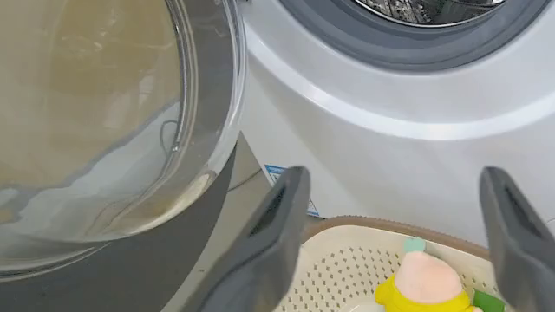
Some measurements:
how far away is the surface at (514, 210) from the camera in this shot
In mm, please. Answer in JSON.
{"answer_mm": 86}
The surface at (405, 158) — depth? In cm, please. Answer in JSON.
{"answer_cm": 51.5}
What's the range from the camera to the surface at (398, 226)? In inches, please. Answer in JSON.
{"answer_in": 19.3}
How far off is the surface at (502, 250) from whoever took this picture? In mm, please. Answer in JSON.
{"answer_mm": 81}
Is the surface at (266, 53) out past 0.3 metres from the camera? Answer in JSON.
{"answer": true}
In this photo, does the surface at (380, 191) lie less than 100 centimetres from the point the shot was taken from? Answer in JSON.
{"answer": true}
